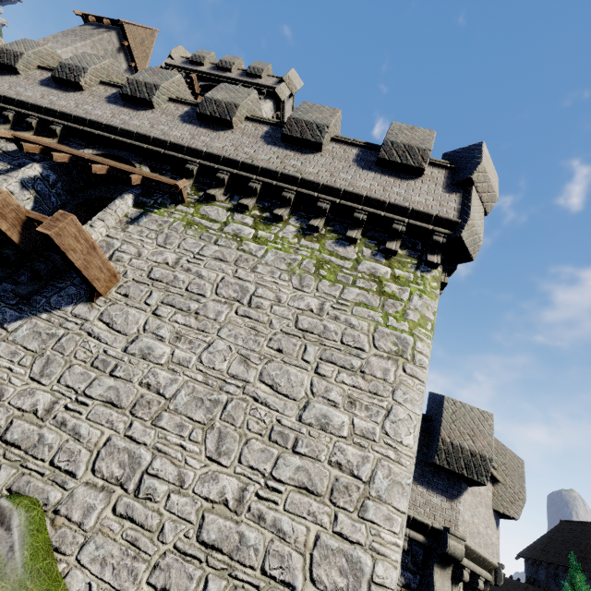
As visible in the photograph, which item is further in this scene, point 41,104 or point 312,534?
point 41,104

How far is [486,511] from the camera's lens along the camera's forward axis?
28.1 feet

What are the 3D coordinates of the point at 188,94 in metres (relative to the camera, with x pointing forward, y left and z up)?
(11.23, 4.05, 7.63)

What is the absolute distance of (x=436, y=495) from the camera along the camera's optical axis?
7.58m

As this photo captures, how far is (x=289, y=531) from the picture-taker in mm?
4152

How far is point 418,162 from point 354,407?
6.86m

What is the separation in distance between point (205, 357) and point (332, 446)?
8.99 feet

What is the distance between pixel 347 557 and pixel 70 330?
6113 millimetres

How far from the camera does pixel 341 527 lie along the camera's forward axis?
4.20 metres

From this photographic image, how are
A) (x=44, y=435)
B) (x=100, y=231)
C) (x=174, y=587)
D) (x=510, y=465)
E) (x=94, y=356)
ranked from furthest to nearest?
(x=510, y=465) → (x=100, y=231) → (x=94, y=356) → (x=44, y=435) → (x=174, y=587)

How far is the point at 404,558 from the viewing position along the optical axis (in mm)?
7188

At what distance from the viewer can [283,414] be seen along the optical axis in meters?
5.05

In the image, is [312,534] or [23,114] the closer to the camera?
[312,534]

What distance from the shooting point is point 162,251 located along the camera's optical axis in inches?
277

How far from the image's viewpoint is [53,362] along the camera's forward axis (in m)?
5.39

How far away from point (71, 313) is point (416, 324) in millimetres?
7056

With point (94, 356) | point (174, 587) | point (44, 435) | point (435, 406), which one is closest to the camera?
point (174, 587)

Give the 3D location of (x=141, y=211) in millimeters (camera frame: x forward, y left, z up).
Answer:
(7805, 4061, 2232)

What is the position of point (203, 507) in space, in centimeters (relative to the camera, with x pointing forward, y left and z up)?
(427, 133, -306)

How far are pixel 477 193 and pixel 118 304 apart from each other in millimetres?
9403

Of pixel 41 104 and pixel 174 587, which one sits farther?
pixel 41 104

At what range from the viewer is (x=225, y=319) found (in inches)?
238

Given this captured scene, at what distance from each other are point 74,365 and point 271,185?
6.08 m
